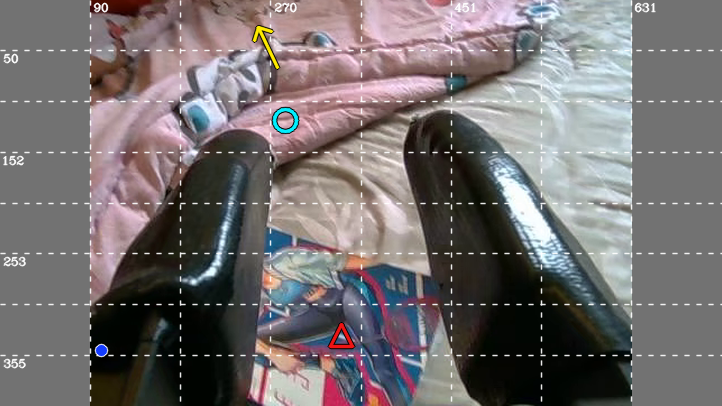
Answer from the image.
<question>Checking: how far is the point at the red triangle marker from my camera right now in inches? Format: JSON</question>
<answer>{"value_in": 13.8}</answer>
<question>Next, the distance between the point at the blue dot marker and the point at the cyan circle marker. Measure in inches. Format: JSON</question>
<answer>{"value_in": 19.1}</answer>
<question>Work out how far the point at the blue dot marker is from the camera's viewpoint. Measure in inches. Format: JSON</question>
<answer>{"value_in": 2.4}</answer>
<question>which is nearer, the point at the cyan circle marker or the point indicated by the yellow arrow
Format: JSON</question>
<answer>{"value": "point at the cyan circle marker"}</answer>
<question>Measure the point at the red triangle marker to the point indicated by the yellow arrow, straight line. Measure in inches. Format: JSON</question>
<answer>{"value_in": 22.1}</answer>
